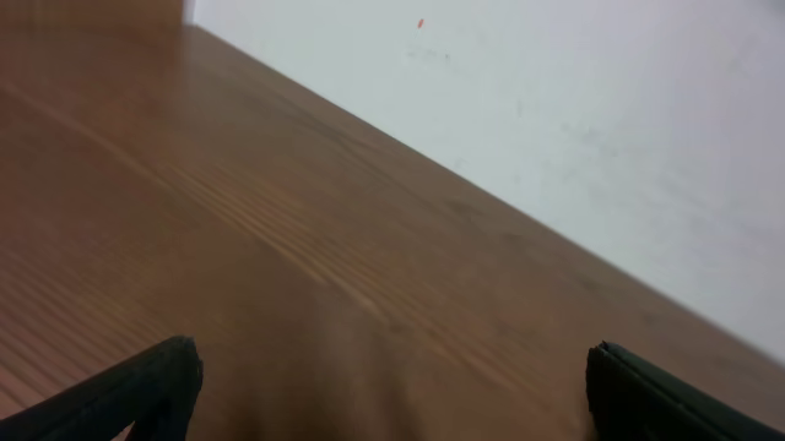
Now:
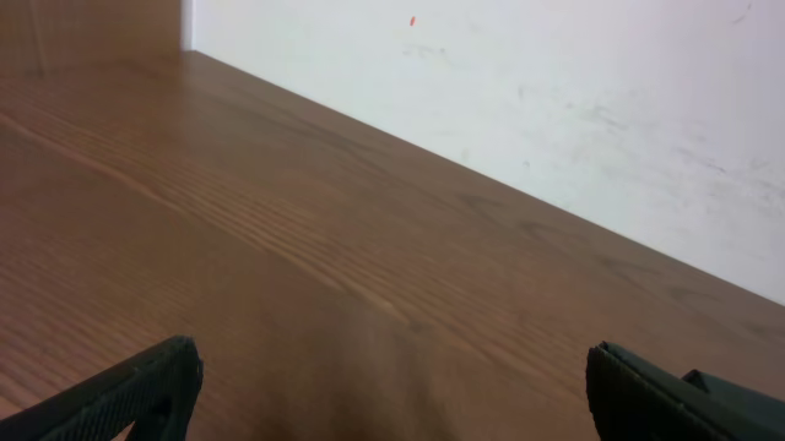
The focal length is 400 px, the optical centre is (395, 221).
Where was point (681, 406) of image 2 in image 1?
on the gripper
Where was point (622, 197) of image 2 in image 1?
[606, 221]
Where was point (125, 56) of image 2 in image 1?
[124, 23]
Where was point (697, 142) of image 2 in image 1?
[682, 175]
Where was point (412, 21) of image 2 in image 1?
[420, 23]
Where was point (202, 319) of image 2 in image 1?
[182, 300]
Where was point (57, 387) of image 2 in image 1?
[22, 357]
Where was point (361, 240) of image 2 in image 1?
[348, 236]
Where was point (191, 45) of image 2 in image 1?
[193, 19]
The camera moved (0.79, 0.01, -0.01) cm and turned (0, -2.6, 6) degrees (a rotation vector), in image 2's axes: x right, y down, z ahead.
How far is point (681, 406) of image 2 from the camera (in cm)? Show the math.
In image 1: it moves with the camera, so can't triangulate
Depth ≈ 6.5 cm
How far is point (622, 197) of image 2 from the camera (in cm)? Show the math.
In image 1: (606, 221)
Lens distortion: small
Without the rotation = (606, 221) rotated by (0, 2.6, -6) degrees = (629, 197)
Disparity in x = 629 - 622 = 7 px, too small to triangulate
Depth ≈ 56.5 cm
